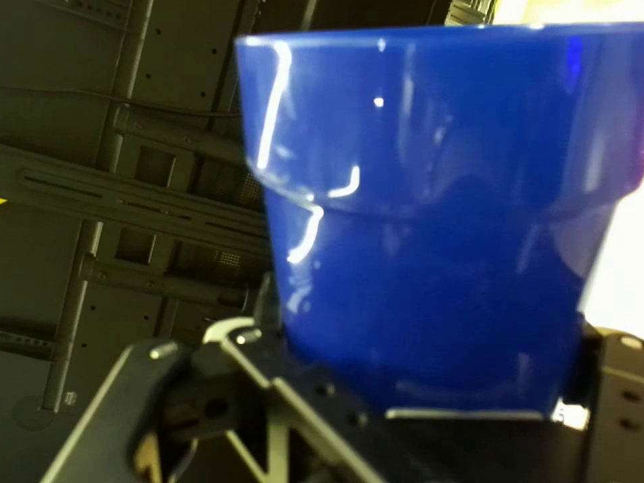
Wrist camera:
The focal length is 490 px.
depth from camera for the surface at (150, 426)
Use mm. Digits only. 88
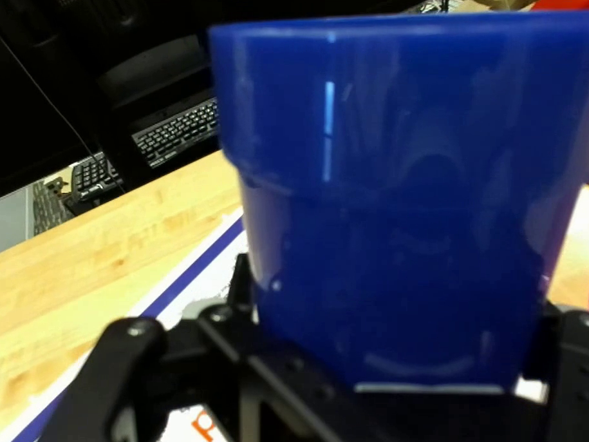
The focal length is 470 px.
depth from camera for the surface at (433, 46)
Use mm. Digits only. 70
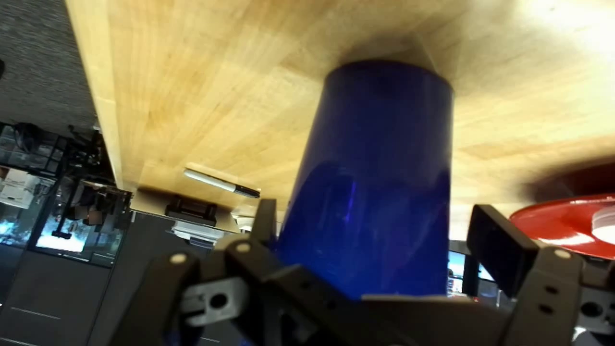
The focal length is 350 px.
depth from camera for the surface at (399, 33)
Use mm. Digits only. 135
